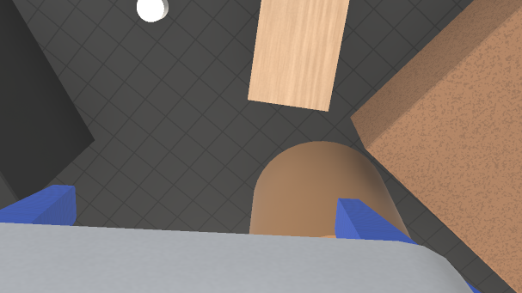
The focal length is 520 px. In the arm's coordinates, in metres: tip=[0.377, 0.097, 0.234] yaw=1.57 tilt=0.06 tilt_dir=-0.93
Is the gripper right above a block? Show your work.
Block: at (303, 15)
Spot straight below the gripper: (242, 90)
Error right in the image ≈ 0.029 m
Error up in the image ≈ 0.049 m
Image right, in the arm's axes = (cos(yaw), sin(yaw)) = (cos(1.57), sin(1.57)) = (0.001, 1.000)
Image up, in the arm's axes = (-sin(yaw), cos(yaw)) = (-1.000, 0.001)
Move = error right * image right + error up * image up = 0.029 * (0.001, 1.000) + 0.049 * (-1.000, 0.001) = (-0.049, 0.029) m
Target = tip + move = (0.377, 0.097) + (-0.049, 0.029) = (0.328, 0.126) m
Distance to move = sqrt((-0.049)^2 + 0.029^2) = 0.057 m
Lined up (within 0.02 m)? 0.057 >= 0.02, so no
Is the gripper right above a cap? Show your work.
Cap: at (152, 7)
Spot straight below the gripper: (242, 90)
Error right in the image ≈ -0.049 m
Error up in the image ≈ 0.045 m
Image right, in the arm's axes = (cos(yaw), sin(yaw)) = (cos(1.57), sin(1.57)) = (0.001, 1.000)
Image up, in the arm's axes = (-sin(yaw), cos(yaw)) = (-1.000, 0.001)
Move = error right * image right + error up * image up = -0.049 * (0.001, 1.000) + 0.045 * (-1.000, 0.001) = (-0.045, -0.049) m
Target = tip + move = (0.377, 0.097) + (-0.045, -0.049) = (0.332, 0.048) m
Distance to move = sqrt((-0.045)^2 + (-0.049)^2) = 0.067 m
Lined up (within 0.02 m)? 0.067 >= 0.02, so no
